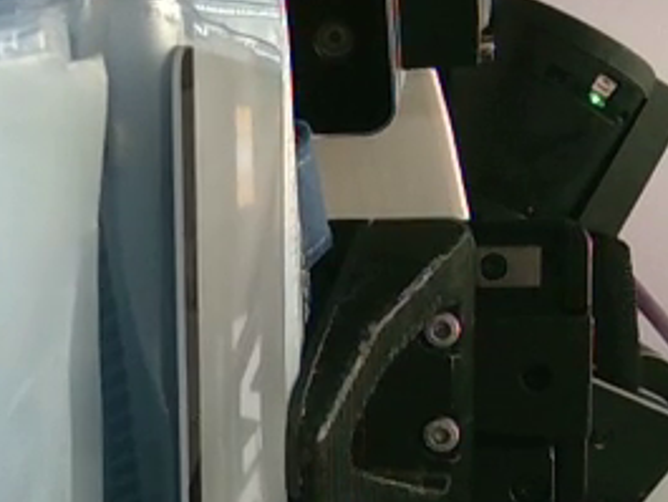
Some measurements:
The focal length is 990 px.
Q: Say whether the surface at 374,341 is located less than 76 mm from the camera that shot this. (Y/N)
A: N
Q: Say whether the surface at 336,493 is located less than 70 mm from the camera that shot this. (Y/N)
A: N
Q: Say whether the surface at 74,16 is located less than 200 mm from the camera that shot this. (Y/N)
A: Y
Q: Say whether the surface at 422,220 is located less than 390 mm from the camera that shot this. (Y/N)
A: Y
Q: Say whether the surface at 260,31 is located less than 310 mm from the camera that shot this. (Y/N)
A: Y
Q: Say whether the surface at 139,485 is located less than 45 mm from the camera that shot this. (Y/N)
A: N
